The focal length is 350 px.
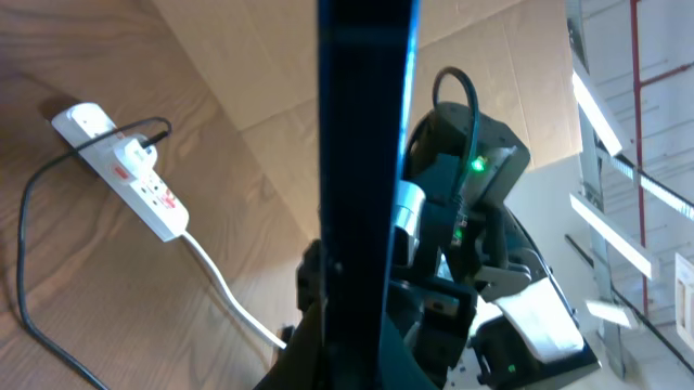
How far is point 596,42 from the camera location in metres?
2.662

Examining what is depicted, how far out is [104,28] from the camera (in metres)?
0.563

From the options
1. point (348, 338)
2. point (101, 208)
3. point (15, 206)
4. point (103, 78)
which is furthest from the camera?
point (103, 78)

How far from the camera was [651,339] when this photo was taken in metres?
3.539

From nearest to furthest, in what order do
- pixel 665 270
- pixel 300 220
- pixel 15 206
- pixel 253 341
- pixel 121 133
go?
pixel 15 206
pixel 121 133
pixel 253 341
pixel 300 220
pixel 665 270

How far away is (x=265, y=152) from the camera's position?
92.6 cm

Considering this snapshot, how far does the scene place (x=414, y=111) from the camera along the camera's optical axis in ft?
2.777

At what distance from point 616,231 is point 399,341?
13.333 feet

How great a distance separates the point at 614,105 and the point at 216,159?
3287 mm

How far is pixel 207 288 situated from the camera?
559mm

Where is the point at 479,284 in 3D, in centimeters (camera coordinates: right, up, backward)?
(10.0, -6.8, -26.9)

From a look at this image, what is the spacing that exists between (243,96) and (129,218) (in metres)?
0.469

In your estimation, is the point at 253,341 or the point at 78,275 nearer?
the point at 78,275

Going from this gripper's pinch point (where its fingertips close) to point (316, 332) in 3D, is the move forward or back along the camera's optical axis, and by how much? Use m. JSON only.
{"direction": "back", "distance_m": 0.022}

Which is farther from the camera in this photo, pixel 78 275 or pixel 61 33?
pixel 61 33

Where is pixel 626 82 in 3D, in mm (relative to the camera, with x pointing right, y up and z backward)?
(2197, 893, -2769)

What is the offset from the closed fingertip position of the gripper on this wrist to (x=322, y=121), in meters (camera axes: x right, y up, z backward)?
(-0.003, 0.043, 0.050)

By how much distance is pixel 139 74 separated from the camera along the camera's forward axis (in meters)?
0.605

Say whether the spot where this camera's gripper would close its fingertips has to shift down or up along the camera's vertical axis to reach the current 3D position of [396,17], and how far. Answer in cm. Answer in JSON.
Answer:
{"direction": "up", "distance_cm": 5.4}

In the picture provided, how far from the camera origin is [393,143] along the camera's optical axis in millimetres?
46

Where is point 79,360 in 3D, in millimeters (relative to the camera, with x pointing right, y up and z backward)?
(-267, -163, -344)

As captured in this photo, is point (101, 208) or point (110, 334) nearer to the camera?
point (110, 334)

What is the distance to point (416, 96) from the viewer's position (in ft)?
2.716

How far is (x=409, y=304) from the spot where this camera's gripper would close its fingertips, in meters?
0.096

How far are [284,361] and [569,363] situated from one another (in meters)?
0.436

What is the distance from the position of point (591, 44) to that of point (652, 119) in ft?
2.852

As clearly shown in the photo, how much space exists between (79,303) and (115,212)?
0.126 metres
